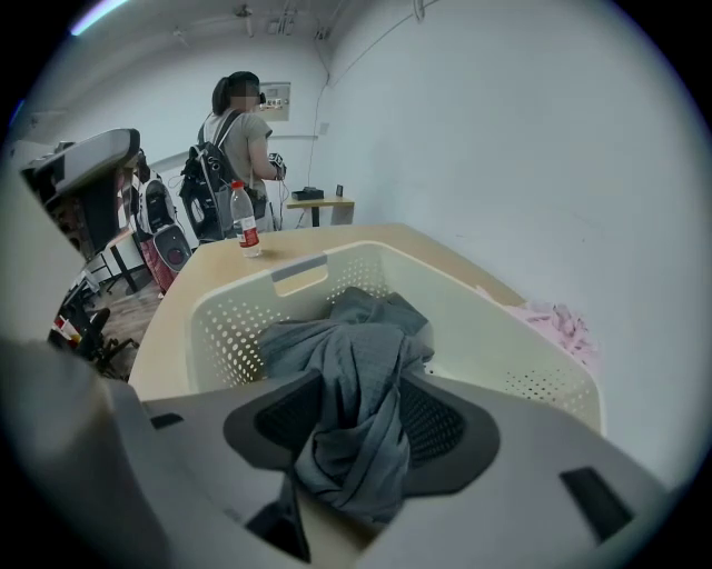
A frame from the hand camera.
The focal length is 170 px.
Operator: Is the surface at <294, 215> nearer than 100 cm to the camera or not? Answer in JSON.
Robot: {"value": false}
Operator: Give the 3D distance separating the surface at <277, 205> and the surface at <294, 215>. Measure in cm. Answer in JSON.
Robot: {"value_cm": 29.8}
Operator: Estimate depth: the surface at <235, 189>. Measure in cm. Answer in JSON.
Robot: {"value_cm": 37.3}
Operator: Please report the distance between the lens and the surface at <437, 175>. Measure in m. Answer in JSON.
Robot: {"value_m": 0.672}
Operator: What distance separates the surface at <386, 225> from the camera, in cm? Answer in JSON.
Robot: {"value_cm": 88.5}
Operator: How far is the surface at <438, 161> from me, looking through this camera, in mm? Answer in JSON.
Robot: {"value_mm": 640}
